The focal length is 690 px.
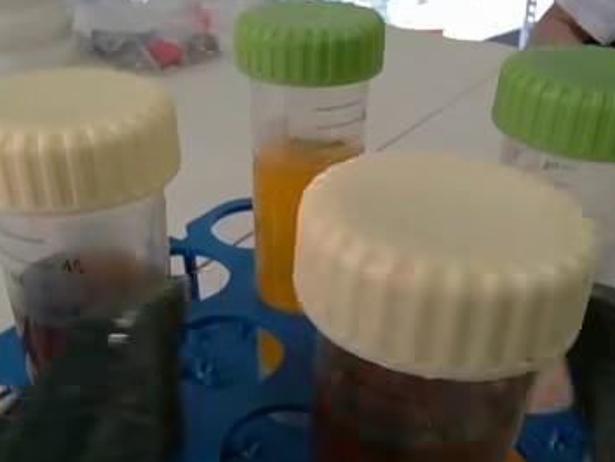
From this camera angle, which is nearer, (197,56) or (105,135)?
(105,135)

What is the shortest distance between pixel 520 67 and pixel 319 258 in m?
0.072

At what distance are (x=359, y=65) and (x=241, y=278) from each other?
67 mm

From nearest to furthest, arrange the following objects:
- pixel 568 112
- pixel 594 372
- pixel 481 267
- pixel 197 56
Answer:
pixel 481 267 → pixel 594 372 → pixel 568 112 → pixel 197 56

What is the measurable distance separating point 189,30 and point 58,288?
1.553 ft

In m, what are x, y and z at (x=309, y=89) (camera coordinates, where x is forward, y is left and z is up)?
(0.153, 0.000, 0.031)

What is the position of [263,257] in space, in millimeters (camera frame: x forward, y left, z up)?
(178, 11, -7)

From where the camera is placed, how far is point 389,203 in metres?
0.078

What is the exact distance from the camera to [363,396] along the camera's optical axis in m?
0.079

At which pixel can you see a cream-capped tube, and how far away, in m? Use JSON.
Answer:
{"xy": [434, 403], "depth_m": 0.076}

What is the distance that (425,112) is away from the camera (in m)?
0.444

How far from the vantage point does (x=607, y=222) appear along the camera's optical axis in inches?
5.04

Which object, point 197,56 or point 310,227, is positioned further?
point 197,56

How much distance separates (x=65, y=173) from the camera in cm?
9.8

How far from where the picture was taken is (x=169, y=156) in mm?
111

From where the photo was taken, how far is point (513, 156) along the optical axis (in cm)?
12.8

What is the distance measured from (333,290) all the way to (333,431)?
0.022m

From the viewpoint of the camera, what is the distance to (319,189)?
0.080m
